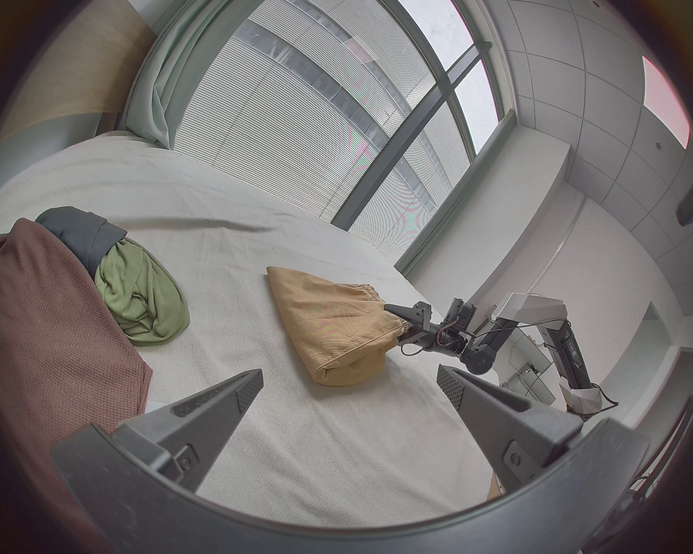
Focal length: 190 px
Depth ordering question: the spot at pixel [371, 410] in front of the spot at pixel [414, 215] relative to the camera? Yes.
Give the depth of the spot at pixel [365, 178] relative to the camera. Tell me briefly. About 138.3 cm.
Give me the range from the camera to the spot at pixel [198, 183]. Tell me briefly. Roughly 48.2 cm from the viewpoint.
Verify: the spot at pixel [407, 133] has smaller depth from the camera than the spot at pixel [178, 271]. No.
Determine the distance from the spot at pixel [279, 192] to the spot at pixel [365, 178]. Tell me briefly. I'd say 68.5 cm.
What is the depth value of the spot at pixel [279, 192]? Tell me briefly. I'd say 110.6 cm.
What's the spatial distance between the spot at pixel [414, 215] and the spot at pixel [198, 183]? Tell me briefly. Just about 186.1 cm.
